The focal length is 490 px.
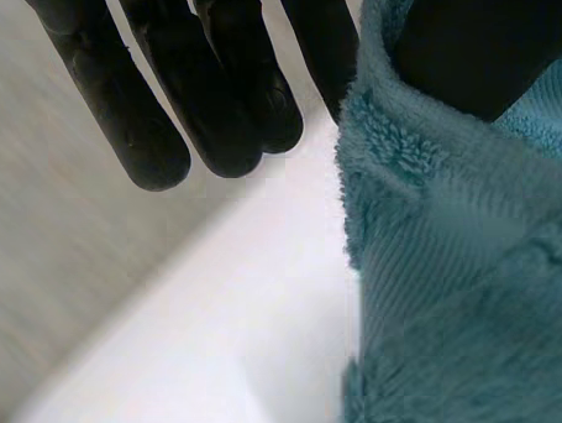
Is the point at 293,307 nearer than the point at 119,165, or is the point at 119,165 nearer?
the point at 293,307

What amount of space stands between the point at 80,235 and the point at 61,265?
0.131 ft

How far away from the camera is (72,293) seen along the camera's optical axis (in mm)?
571

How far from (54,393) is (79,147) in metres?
0.277

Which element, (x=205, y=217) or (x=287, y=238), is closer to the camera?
(x=287, y=238)

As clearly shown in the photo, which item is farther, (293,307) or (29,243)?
(29,243)

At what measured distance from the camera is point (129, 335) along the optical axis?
533 millimetres

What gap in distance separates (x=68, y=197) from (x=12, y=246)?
7.9 centimetres

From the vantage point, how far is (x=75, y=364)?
22.76 inches

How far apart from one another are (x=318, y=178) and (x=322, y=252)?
132 mm

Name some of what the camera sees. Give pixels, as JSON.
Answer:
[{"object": "towel", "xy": [508, 291]}]

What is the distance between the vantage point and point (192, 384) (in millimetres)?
385

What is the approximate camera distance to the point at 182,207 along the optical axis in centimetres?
59.9

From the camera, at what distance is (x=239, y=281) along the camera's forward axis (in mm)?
465

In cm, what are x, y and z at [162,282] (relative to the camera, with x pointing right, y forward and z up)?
(-14.1, 58.5, -8.4)

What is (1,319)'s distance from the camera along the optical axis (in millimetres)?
549

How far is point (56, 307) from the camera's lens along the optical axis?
0.567 meters

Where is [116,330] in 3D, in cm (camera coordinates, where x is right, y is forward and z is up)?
(-19.0, 57.1, -13.7)
